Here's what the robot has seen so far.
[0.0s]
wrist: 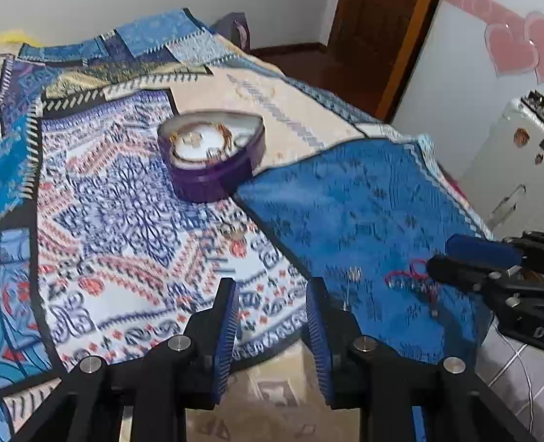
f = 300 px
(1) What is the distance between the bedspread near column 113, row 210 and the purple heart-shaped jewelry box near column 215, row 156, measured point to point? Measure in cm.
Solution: 9.7
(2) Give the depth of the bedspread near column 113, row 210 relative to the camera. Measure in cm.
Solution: 22.1
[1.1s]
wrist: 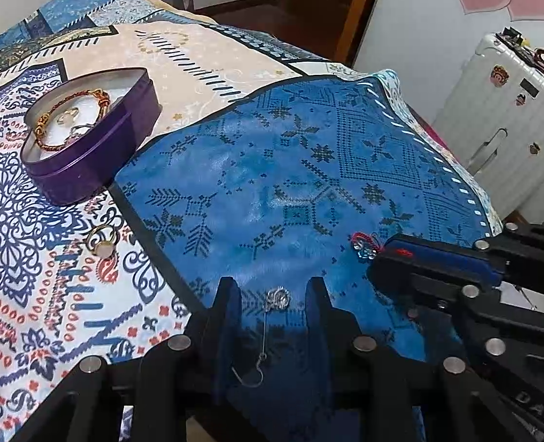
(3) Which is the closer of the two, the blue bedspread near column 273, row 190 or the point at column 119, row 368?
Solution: point at column 119, row 368
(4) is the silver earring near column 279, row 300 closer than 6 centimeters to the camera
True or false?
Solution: False
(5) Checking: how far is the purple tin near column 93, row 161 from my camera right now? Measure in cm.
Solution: 14.1
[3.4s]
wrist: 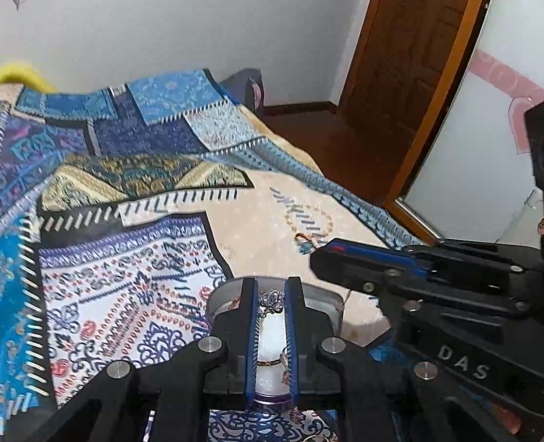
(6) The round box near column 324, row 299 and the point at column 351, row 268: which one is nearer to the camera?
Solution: point at column 351, row 268
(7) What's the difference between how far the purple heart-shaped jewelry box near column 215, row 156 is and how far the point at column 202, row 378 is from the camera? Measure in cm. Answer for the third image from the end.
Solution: 17.0
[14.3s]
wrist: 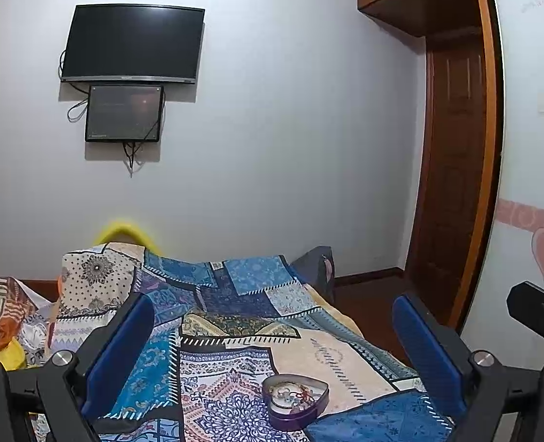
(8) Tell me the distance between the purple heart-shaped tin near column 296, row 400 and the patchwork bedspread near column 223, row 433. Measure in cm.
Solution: 11.8
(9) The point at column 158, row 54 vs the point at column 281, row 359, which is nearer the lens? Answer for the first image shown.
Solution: point at column 281, row 359
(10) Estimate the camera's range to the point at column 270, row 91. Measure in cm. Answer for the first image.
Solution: 36.9
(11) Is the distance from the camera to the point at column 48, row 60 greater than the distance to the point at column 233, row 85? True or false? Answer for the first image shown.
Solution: True
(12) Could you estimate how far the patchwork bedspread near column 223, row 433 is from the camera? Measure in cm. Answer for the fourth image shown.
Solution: 32.4
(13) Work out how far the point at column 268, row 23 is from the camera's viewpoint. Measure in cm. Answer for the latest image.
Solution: 150.1
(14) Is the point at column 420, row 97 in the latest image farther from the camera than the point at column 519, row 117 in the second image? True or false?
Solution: True
